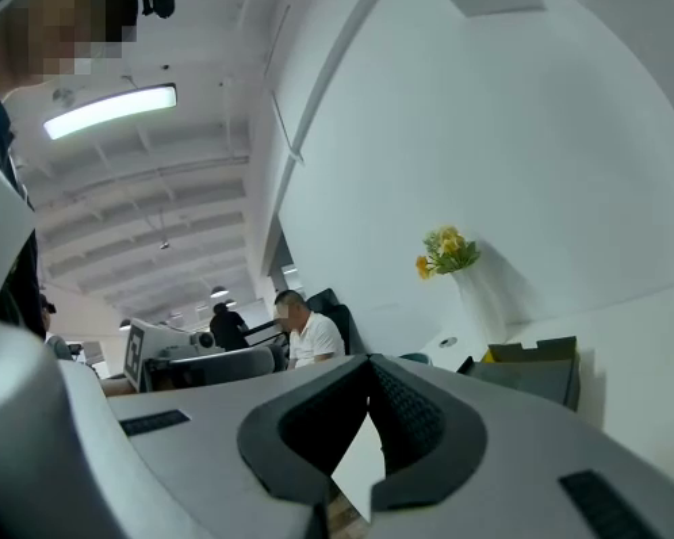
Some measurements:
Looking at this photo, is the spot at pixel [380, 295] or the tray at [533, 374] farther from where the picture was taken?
The spot at pixel [380, 295].
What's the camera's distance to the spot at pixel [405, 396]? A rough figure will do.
78 mm.
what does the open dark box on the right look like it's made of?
It looks like cardboard.
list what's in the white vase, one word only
Flowers
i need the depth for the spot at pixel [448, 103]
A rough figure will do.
428 mm.
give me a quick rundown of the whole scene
It's a bright indoor workspace with white walls and a beamed ceiling, seen past the dark gripper jaws in the foreground. On the right, a white vase of yellow and orange flowers stands near an open dark box with some yellow on it. A man in a white shirt sits in the background, with a person in dark clothes beyond him and another person partly visible at the left edge.
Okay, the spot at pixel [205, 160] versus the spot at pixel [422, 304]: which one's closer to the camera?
The spot at pixel [422, 304].
